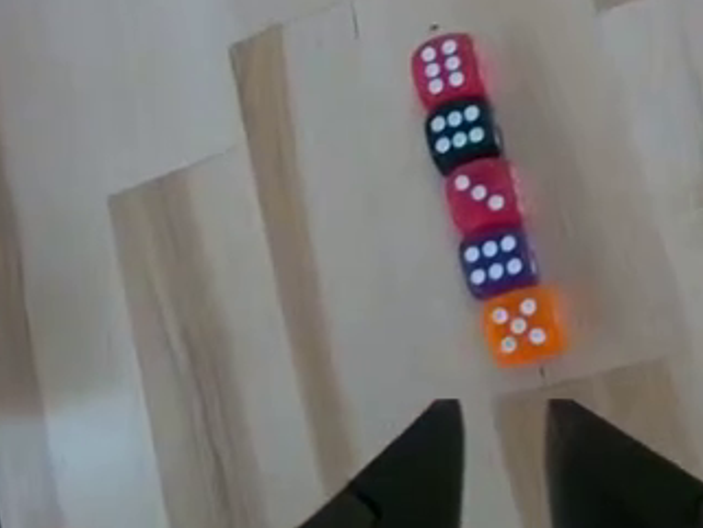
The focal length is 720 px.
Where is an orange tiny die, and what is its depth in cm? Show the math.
Pixel: (520, 323)
Opposite edges: (515, 292), (530, 363)
Size in pixels = √((530 - 515)² + (363 - 292)²) = 73 px
True size ≈ 1.4 cm
Depth = focal length · true size / size in pixels = 720 · 1.4 / 73 = 13.8 cm
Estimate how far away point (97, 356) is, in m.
0.186
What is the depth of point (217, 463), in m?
0.174
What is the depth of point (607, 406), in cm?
14.8
